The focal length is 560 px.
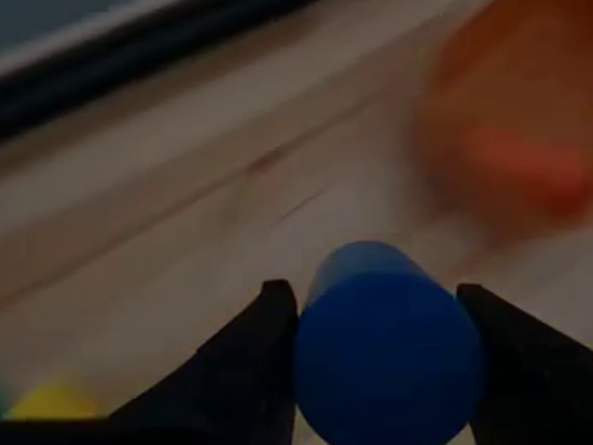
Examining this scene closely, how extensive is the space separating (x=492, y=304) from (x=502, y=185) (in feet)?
0.467

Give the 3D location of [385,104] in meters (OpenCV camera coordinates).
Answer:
(0.045, -0.059, 0.277)

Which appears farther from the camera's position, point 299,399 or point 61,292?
point 61,292

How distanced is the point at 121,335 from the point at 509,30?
0.242 meters

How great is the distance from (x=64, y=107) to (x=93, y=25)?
4.1 centimetres

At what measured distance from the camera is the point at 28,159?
0.814 feet

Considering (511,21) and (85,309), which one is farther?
(511,21)

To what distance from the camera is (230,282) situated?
0.799 ft

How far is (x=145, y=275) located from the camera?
0.789ft

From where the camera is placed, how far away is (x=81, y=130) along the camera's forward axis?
255 millimetres

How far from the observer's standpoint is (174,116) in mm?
261

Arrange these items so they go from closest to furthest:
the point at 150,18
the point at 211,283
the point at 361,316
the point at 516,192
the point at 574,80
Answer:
1. the point at 361,316
2. the point at 516,192
3. the point at 211,283
4. the point at 150,18
5. the point at 574,80

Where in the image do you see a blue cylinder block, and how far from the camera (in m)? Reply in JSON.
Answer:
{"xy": [385, 349], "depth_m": 0.083}

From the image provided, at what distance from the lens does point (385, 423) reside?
83mm

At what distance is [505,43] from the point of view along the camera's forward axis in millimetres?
288

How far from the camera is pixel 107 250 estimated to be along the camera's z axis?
0.792 feet

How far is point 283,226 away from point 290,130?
48mm

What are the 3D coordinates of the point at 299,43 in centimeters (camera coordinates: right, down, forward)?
(0.2, -9.0, 28.1)
